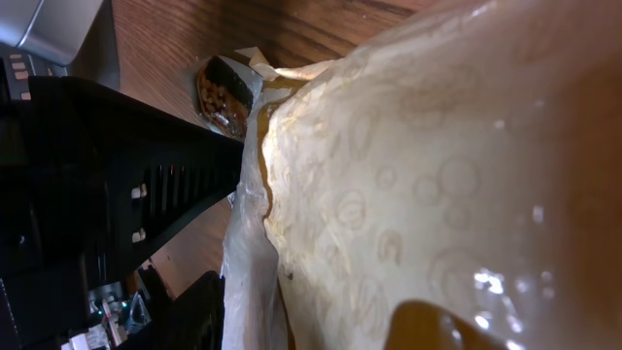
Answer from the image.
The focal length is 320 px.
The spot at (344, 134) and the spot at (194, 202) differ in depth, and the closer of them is the spot at (344, 134).
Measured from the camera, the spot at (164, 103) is 247 millimeters away.
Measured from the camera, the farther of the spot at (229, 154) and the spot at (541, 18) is the spot at (229, 154).
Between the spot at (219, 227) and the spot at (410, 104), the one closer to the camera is the spot at (410, 104).
